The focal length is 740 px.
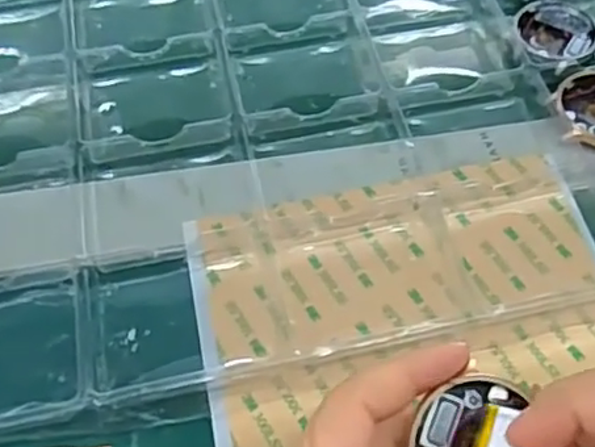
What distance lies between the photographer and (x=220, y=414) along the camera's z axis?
0.915 ft

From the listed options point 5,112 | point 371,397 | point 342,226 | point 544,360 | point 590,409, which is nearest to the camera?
point 590,409

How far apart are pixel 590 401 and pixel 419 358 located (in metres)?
0.055

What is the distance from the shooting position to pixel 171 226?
1.050ft

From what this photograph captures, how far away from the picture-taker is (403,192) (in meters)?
0.325

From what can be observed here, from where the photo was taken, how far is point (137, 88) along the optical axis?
0.369 metres

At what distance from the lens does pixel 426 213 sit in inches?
12.55

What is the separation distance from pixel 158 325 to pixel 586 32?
259 mm

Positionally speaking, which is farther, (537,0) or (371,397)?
(537,0)

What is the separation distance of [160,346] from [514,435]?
0.145 m

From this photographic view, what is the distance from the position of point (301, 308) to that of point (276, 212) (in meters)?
0.047

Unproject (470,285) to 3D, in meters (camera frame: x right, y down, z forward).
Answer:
(0.072, 0.026, 0.302)

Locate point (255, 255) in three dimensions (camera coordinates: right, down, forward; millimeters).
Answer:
(-17, 13, 311)

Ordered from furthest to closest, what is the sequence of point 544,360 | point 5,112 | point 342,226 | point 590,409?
point 5,112
point 342,226
point 544,360
point 590,409

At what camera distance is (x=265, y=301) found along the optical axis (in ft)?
0.986

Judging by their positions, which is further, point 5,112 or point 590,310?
point 5,112

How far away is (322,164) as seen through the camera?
1.111 feet

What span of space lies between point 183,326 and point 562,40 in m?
0.242

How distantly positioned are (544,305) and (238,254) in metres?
0.128

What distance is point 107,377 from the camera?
0.277 meters

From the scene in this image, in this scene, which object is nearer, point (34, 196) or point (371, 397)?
point (371, 397)

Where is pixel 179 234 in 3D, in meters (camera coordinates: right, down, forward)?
(-0.050, 0.005, 0.318)

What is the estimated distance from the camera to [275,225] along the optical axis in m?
0.318
